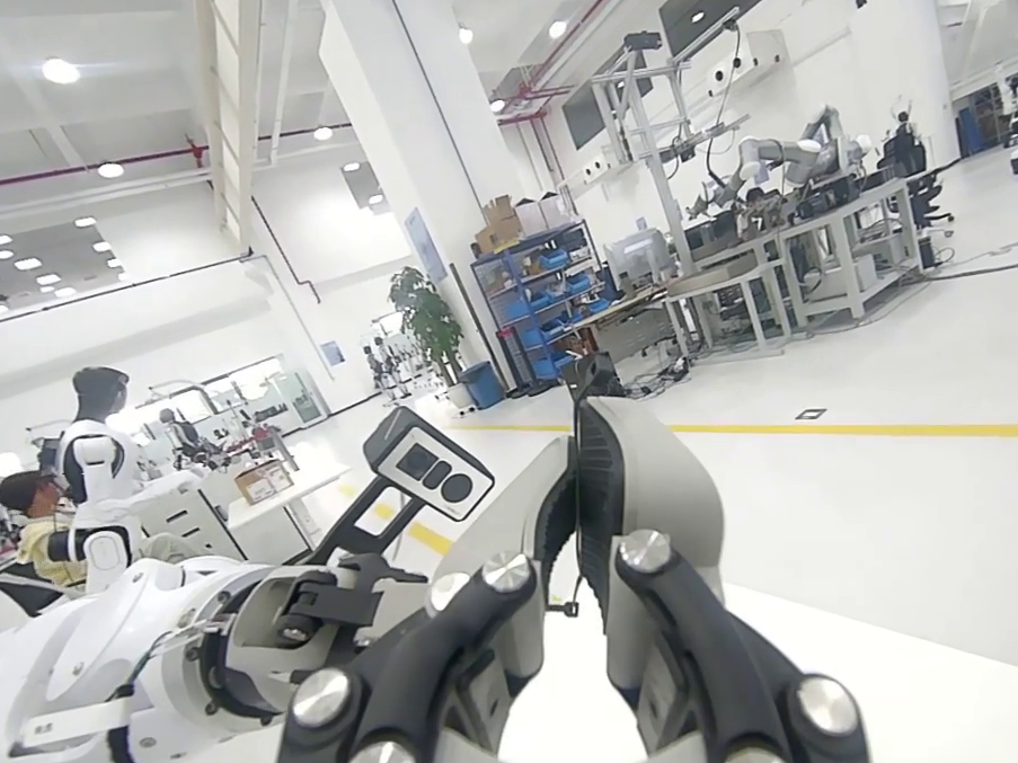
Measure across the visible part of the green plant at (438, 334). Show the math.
True size ≈ 124.5 cm
Opposite edges: (394, 275), (462, 367)
Apparent size = √((462 − 394)² + (367 − 275)²) = 114 px
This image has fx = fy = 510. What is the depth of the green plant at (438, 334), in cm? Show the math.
Depth = focal length × true size ÷ apparent size = 510 × 124.5 ÷ 114 = 557.0 cm
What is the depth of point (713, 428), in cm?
293.6
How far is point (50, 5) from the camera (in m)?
4.537
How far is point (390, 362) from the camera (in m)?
6.803
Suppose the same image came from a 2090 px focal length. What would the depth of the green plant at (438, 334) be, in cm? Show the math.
Depth = focal length × true size ÷ apparent size = 2090 × 124.5 ÷ 114 = 2282.5 cm
